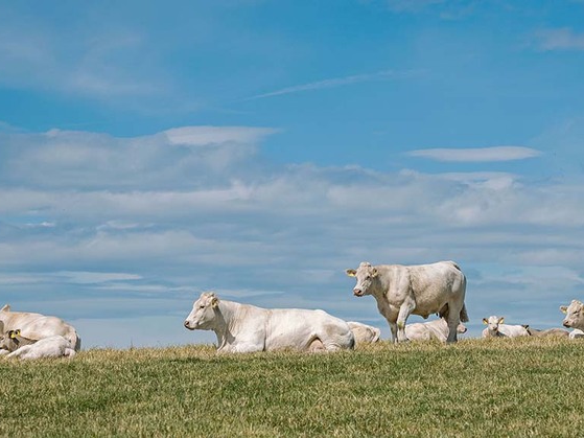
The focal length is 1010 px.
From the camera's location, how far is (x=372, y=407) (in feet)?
44.6

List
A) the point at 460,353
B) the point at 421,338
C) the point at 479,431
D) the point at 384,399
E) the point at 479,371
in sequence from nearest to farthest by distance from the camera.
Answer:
the point at 479,431
the point at 384,399
the point at 479,371
the point at 460,353
the point at 421,338

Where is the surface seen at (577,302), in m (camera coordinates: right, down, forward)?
(8.93, 2.62, 31.63)

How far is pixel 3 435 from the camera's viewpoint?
12407 mm

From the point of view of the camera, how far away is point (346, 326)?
23544 millimetres

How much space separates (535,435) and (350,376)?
17.0ft

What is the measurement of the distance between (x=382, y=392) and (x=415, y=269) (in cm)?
1422

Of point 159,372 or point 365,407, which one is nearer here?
point 365,407

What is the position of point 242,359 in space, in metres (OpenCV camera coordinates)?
(-0.97, 2.76, 20.04)

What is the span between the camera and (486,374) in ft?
54.9

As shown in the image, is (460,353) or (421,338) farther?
(421,338)

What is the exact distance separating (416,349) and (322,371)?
5.83 m

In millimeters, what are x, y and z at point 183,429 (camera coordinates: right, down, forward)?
(-1314, 2540, 12298)

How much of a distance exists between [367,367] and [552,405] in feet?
14.7

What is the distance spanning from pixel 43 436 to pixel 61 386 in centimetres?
373

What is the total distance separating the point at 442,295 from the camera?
28945mm

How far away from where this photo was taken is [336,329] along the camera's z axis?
2331cm

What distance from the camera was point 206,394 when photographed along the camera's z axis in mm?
15001

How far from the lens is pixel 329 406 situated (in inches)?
540

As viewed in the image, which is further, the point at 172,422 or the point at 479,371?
the point at 479,371

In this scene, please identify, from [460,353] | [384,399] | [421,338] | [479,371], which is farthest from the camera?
[421,338]

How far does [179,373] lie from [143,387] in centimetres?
155

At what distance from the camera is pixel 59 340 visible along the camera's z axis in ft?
73.6
